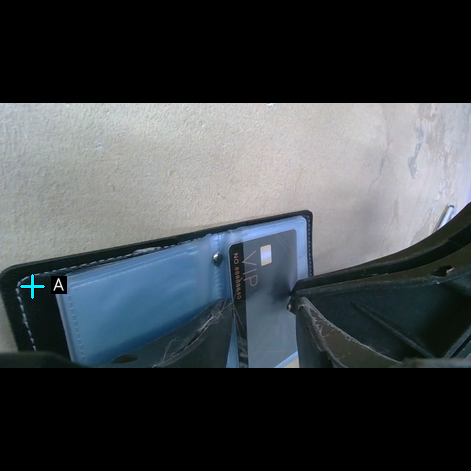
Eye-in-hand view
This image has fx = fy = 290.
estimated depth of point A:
9.0 centimetres
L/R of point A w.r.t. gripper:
Left
